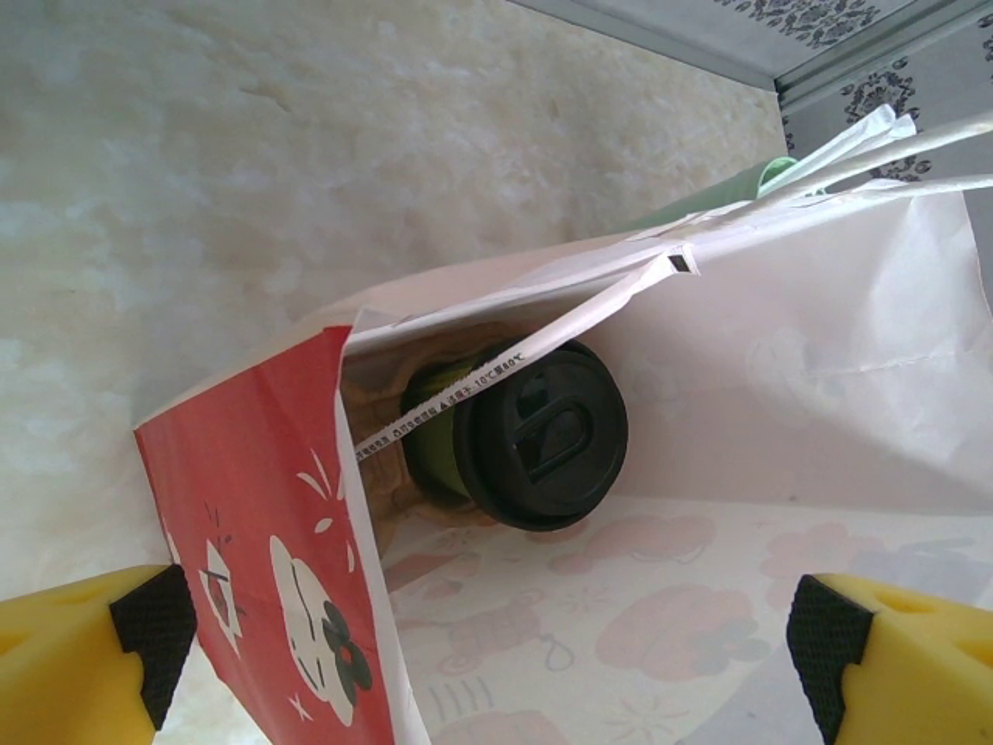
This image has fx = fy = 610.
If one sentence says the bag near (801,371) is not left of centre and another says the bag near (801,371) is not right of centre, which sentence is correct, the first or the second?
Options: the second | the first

the first

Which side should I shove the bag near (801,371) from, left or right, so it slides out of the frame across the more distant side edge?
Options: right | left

right

